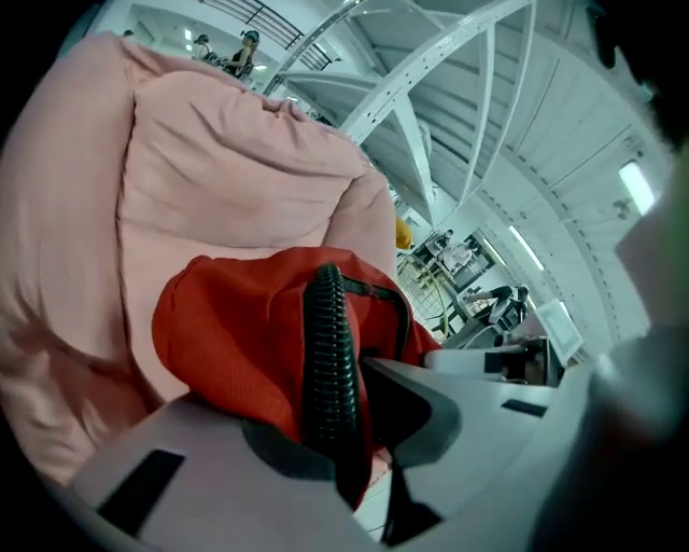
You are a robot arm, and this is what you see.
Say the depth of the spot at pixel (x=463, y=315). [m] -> 1.433 m or so.
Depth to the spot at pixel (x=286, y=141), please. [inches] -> Somewhere near 6.4 in.
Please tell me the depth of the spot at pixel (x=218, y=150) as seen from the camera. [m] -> The depth is 0.123 m.
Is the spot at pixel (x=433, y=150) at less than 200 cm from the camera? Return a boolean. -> True
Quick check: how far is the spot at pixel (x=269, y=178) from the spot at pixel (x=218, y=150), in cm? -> Around 7.1 cm, point to point.
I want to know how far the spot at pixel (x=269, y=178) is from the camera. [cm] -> The spot at pixel (x=269, y=178) sits about 17.7 cm away.
